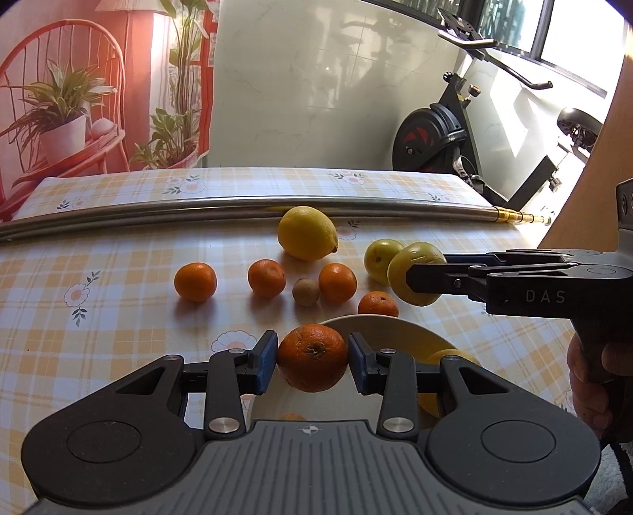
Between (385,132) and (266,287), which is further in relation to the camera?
(385,132)

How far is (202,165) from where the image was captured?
1163 mm

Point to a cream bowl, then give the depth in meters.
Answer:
[395,336], 0.243 meters

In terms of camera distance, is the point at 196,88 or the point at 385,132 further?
the point at 385,132

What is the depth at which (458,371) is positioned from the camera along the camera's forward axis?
0.083 metres

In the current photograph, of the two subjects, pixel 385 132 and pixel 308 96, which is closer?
pixel 308 96

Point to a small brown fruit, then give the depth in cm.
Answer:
[305, 292], 26.3 cm

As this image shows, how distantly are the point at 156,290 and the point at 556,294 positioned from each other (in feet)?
0.985

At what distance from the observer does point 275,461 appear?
4.8cm

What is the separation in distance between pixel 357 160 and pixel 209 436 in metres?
1.667

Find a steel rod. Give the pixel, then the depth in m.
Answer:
(237,206), 0.337 m

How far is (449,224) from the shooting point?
439 mm

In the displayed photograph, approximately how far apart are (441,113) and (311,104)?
0.612 meters

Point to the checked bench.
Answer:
[118, 277]

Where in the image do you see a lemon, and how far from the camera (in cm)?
(307,233), 29.2 cm

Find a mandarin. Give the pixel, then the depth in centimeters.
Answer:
(311, 357), 13.8 centimeters

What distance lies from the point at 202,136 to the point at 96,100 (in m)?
0.594

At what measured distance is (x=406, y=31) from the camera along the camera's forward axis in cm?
107.9

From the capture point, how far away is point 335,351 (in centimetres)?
13.8

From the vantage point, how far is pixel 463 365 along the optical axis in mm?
86

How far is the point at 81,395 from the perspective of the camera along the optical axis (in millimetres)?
164

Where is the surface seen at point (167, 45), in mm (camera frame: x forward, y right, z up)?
(623, -431, 669)

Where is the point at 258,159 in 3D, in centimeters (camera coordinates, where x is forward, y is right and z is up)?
(139.2, -25.9, 54.2)
